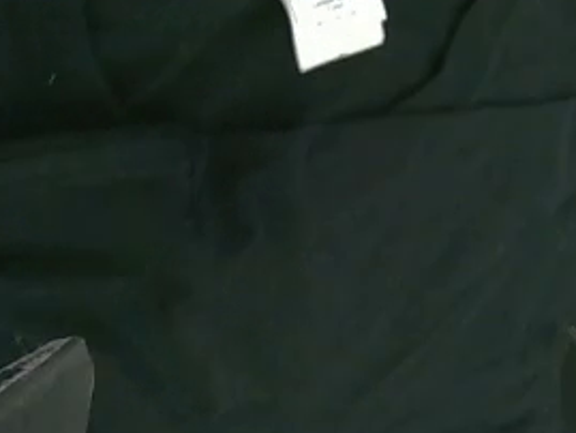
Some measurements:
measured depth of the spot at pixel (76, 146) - 0.225 m
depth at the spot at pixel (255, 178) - 0.267 m
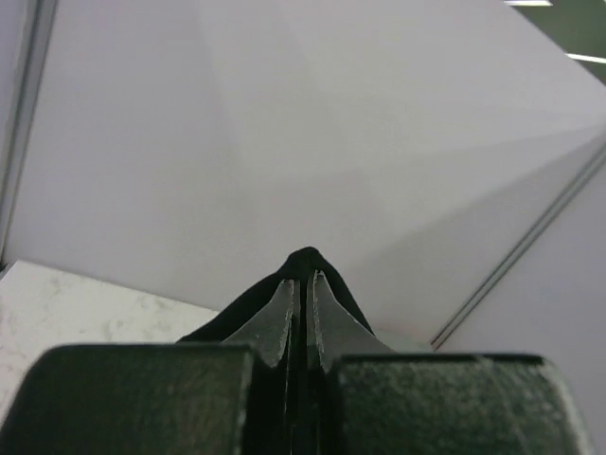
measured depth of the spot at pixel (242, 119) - 0.747 m
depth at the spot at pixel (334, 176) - 0.848 m
